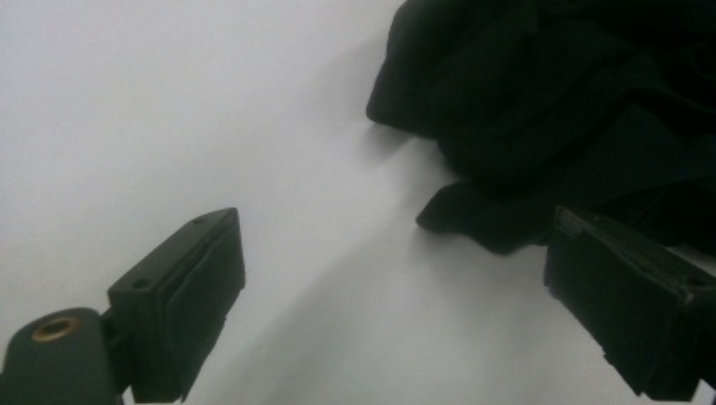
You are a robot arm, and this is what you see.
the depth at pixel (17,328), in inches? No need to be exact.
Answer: roughly 5in
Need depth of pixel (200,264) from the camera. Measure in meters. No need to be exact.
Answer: roughly 0.07m
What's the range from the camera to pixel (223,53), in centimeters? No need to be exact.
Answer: roughly 21cm
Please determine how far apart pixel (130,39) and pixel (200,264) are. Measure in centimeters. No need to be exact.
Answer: roughly 20cm
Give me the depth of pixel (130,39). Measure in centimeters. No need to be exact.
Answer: roughly 21cm
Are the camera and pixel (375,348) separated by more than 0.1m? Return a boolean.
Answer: true
